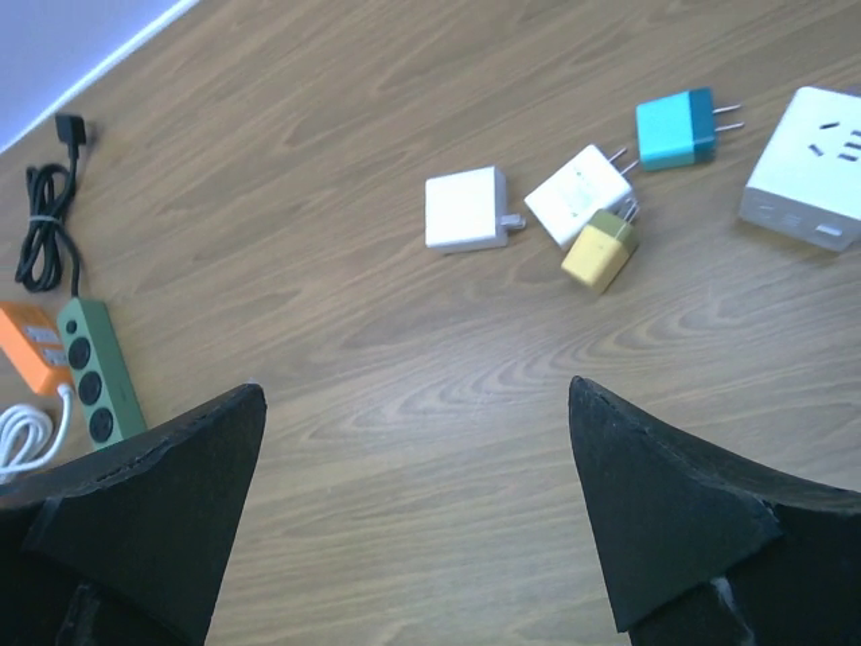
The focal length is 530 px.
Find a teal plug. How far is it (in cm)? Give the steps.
Pixel: (677, 128)
Edge pixels: (683, 92), (695, 162)
Size in pixels = √((695 − 683)² + (162 − 92)²) = 71 px
Physical size ≈ 4.5 cm
Distance = focal length × physical size ÷ size in pixels = 530 × 4.5 ÷ 71 = 33.6 cm
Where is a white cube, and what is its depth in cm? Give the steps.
Pixel: (814, 168)
Edge pixels: (795, 237), (839, 93)
Size in pixels = √((839 − 795)² + (237 − 93)²) = 151 px
Physical size ≈ 7.8 cm
Distance = focal length × physical size ÷ size in pixels = 530 × 7.8 ÷ 151 = 27.4 cm
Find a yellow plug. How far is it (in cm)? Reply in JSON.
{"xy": [599, 250], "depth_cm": 33.1}
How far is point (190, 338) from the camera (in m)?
0.534
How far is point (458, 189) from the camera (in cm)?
39.3
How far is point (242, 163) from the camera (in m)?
0.537
